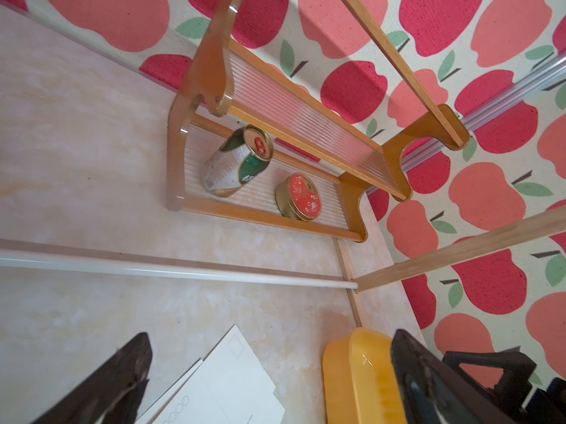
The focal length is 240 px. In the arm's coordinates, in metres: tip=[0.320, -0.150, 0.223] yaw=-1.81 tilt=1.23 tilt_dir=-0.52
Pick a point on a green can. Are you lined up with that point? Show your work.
Green can: at (241, 159)
Spot straight below the gripper: (131, 380)
Offset right in the image ~ 0.036 m
Offset up in the image ~ 0.224 m
Image right, in the arm's axes = (cos(yaw), sin(yaw)) = (cos(-1.81), sin(-1.81)) = (-0.237, -0.972)
Image up, in the arm's axes = (-sin(yaw), cos(yaw)) = (0.972, -0.237)
Move = offset right * image right + offset up * image up = 0.036 * (-0.237, -0.972) + 0.224 * (0.972, -0.237) = (0.209, -0.088) m
New position = tip + move = (0.320, -0.150) + (0.209, -0.088) = (0.529, -0.238) m
Length of the move = sqrt(0.209**2 + (-0.088)**2) = 0.227 m
Lined up (within 0.02 m)? 0.227 >= 0.02, so no
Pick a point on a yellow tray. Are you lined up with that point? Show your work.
Yellow tray: at (365, 352)
Spot straight below the gripper: (131, 380)
Offset right in the image ~ 0.380 m
Offset up in the image ~ 0.056 m
Image right, in the arm's axes = (cos(yaw), sin(yaw)) = (cos(-1.81), sin(-1.81)) = (-0.237, -0.972)
Image up, in the arm's axes = (-sin(yaw), cos(yaw)) = (0.972, -0.237)
Move = offset right * image right + offset up * image up = 0.380 * (-0.237, -0.972) + 0.056 * (0.972, -0.237) = (-0.036, -0.383) m
New position = tip + move = (0.320, -0.150) + (-0.036, -0.383) = (0.284, -0.533) m
Length of the move = sqrt((-0.036)**2 + (-0.383)**2) = 0.385 m
Lined up (within 0.02 m)? 0.385 >= 0.02, so no
